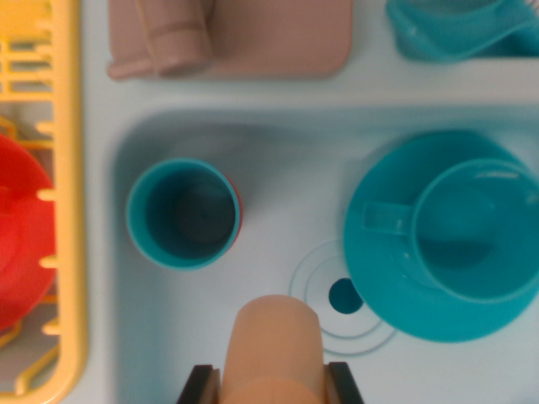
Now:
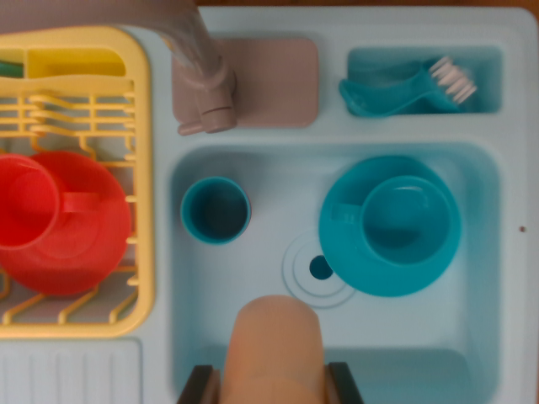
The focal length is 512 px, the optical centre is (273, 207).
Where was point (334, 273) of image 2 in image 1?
[365, 305]
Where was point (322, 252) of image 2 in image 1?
[347, 274]
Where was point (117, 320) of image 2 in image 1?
[28, 389]
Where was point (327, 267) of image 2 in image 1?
[354, 295]
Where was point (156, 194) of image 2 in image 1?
[87, 187]
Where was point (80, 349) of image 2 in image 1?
out of view
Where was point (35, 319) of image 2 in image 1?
out of view
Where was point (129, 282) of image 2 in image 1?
[45, 329]
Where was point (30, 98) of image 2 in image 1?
out of view
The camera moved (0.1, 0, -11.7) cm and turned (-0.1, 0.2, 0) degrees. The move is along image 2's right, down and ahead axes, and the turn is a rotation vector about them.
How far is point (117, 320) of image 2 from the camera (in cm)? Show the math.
In image 1: (28, 389)
Lens distortion: small
Without the rotation = (28, 389) rotated by (0.1, -0.2, 0) degrees = (26, 388)
Parallax in x = 26 − 117 = -91 px
Pixels from centre = 26 − 273 = -247 px
Depth = (focal length × move right − pixels from centre × move ahead) ÷ parallax = (512 × 0.1 − (-247) × (-11.7)) ÷ (-91) = (51.2 − 2889.9) ÷ (-91) = -2838.7 ÷ (-91) = 31.2 cm
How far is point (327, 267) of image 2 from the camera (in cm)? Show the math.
In image 1: (354, 295)
Lens distortion: small
Without the rotation = (354, 295) rotated by (0.1, -0.2, 0) degrees = (352, 294)
Parallax in y = 294 − 267 = 27 px
Pixels from centre = 294 − 207 = 87 px
Depth = (focal length × move down − pixels from centre × move ahead) ÷ parallax = (512 × 0 − 87 × (-11.7)) ÷ 27 = (0 − (-1017.9)) ÷ 27 = 1017.9 ÷ 27 = 37.7 cm
